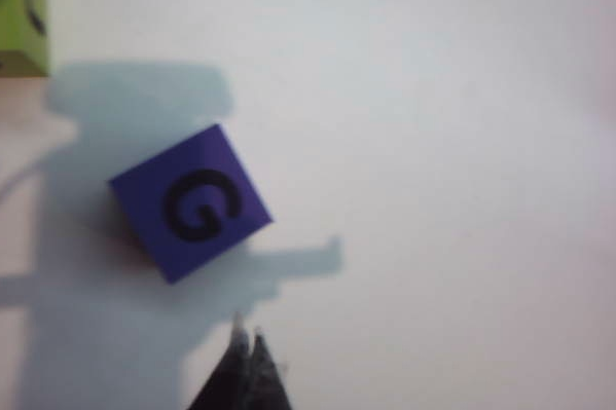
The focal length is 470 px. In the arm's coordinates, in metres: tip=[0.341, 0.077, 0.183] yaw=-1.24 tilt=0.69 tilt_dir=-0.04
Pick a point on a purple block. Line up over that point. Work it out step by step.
Purple block: at (189, 199)
Where the gripper would land: (203, 269)
Offset right in the image ≈ -0.007 m
Offset up in the image ≈ 0.029 m
Image right, in the arm's axes = (cos(yaw), sin(yaw)) = (cos(-1.24), sin(-1.24)) = (0.325, -0.946)
Image up, in the arm's axes = (-sin(yaw), cos(yaw)) = (0.946, 0.325)
Move = offset right * image right + offset up * image up = -0.007 * (0.325, -0.946) + 0.029 * (0.946, 0.325) = (0.025, 0.016) m
Target = tip + move = (0.341, 0.077) + (0.025, 0.016) = (0.366, 0.093) m
Length of the move = sqrt(0.025^2 + 0.016^2) = 0.030 m
Lined up to begin with (within 0.02 m)? 0.030 >= 0.02, so no
